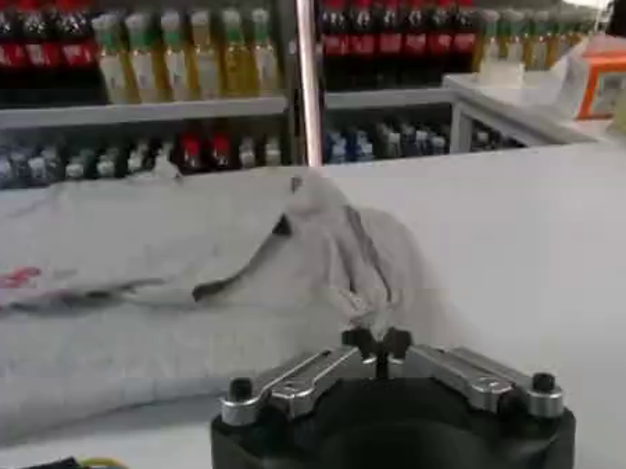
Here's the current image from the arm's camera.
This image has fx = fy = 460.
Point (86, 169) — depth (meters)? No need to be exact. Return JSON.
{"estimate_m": 1.28}
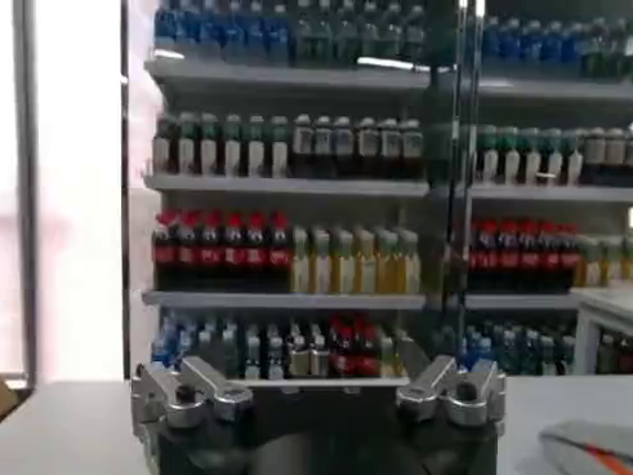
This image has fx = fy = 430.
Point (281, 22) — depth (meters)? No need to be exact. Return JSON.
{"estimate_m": 1.33}
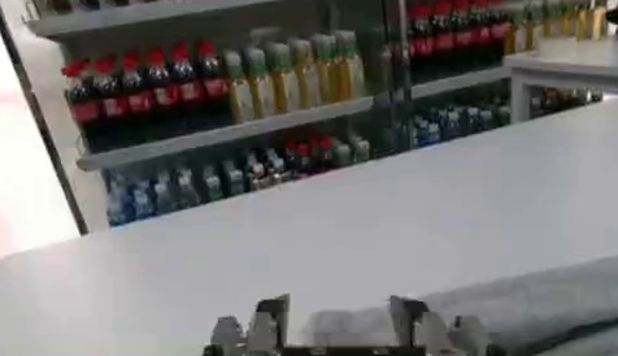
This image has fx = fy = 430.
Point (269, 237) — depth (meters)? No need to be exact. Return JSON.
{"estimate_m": 0.43}
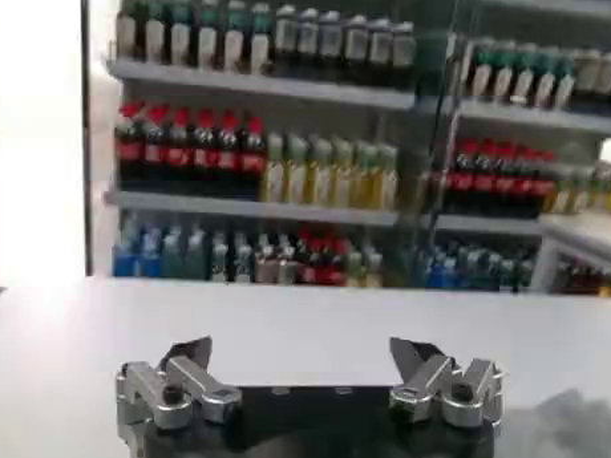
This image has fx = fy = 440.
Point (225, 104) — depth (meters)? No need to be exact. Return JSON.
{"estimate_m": 1.54}
